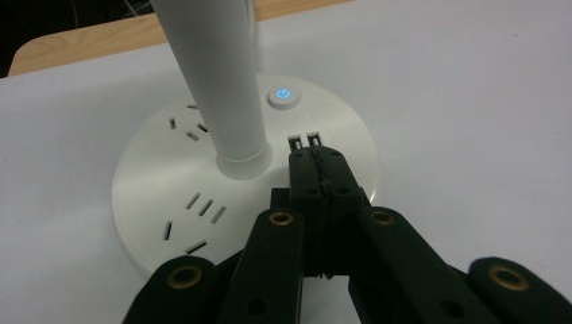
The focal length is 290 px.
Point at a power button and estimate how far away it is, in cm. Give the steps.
Pixel: (285, 96)
Endpoints: (269, 99), (300, 94)
Size in pixels = √((300 − 269)² + (99 − 94)²) = 31 px
Real size ≈ 1.5 cm
Distance = focal length × real size / size in pixels = 290 × 1.5 / 31 = 14.0 cm
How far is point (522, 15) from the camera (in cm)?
23.1
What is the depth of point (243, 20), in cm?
7.7
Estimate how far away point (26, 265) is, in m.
0.14
